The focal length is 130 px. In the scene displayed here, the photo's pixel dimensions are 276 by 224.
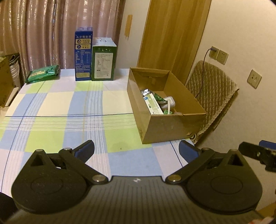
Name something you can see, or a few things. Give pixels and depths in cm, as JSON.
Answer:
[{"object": "cardboard box", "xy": [172, 127], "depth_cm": 39.8}]

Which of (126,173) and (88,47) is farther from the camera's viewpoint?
(88,47)

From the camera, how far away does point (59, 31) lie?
3.566 ft

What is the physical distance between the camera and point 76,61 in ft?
1.909

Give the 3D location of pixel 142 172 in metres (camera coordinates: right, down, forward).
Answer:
(0.017, 0.180, 0.343)

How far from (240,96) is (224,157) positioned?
82.8 cm

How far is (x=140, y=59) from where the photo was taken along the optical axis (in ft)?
2.824

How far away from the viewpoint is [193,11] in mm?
685

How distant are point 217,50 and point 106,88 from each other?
2.732ft

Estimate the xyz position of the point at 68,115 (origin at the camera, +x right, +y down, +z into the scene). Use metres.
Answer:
(-0.273, 0.021, 0.457)

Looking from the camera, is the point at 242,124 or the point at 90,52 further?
the point at 242,124

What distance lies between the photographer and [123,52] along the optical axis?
1.233 metres

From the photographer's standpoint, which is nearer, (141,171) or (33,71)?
(141,171)

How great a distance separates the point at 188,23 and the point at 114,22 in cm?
90.7

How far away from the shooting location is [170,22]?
72.2cm

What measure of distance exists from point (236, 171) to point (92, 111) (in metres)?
0.509

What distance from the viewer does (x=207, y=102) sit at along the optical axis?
0.823 meters

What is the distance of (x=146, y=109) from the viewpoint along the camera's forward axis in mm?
367
